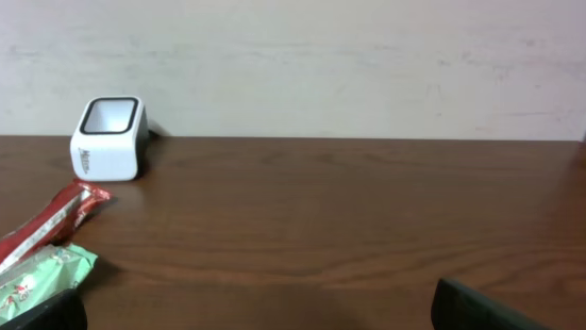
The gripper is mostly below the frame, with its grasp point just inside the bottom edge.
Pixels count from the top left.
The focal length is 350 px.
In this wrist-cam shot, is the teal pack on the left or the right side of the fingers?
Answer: left
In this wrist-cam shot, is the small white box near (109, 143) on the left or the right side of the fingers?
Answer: left
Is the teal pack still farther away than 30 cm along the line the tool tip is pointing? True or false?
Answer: False.
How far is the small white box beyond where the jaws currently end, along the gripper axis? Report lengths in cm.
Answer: 36 cm in the pointing direction.
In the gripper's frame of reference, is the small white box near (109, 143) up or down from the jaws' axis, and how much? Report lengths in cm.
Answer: Move 6 cm down.
